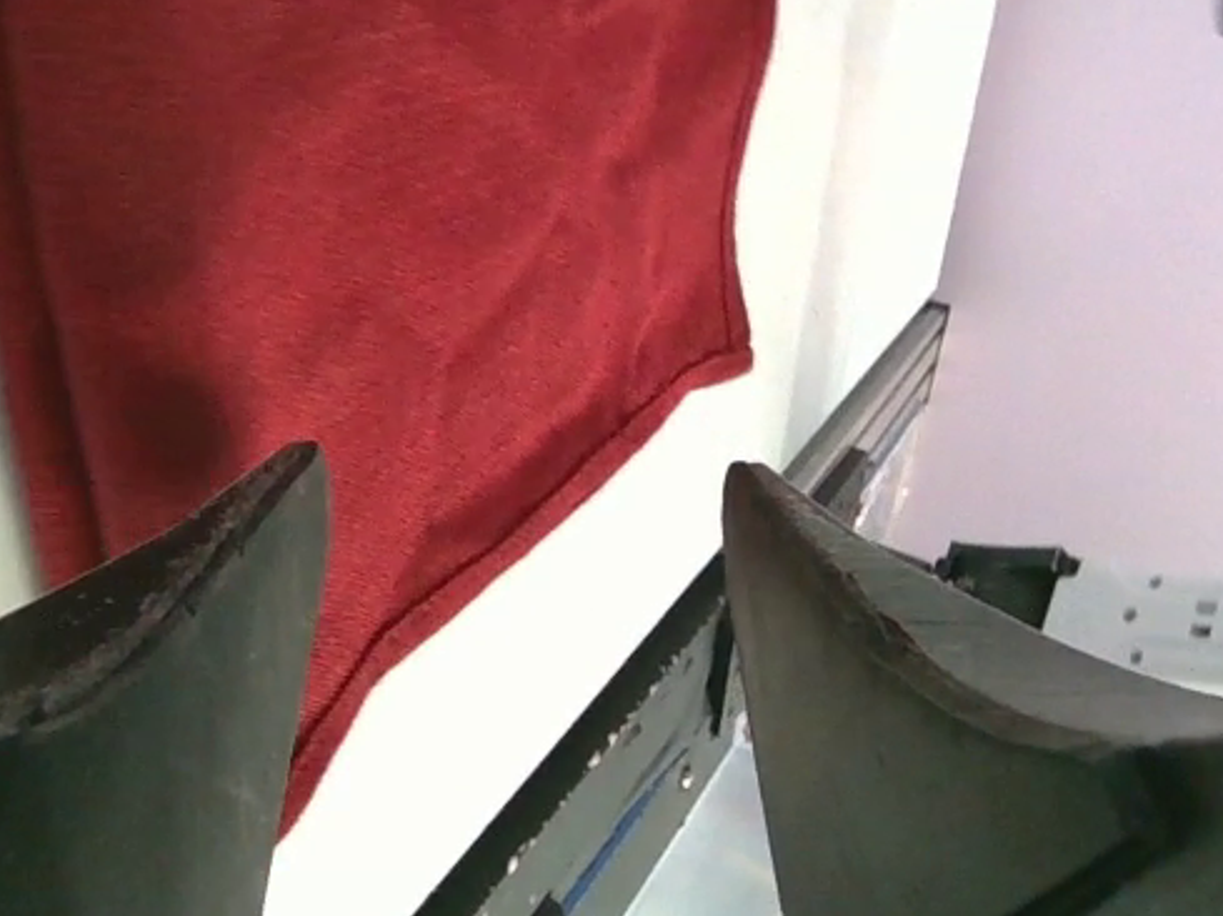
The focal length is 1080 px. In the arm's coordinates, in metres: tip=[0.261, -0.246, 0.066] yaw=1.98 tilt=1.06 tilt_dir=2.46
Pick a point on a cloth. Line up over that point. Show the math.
Cloth: at (516, 504)
Where the gripper would land: (242, 385)
Gap right in the image: about 0.084 m
Gap up in the image: about -0.073 m
Image right, in the arm's axes = (cos(yaw), sin(yaw)) = (cos(1.98), sin(1.98)) = (-0.398, 0.917)
Image up, in the arm's axes = (-sin(yaw), cos(yaw)) = (-0.917, -0.398)
Move = gap right * image right + gap up * image up = 0.084 * (-0.398, 0.917) + (-0.073) * (-0.917, -0.398) = (0.034, 0.106) m
Target = tip + move = (0.261, -0.246) + (0.034, 0.106) = (0.295, -0.140) m
Length of the move = sqrt(0.034^2 + 0.106^2) = 0.111 m
Already lined up (within 0.02 m)? 0.111 >= 0.02, so no
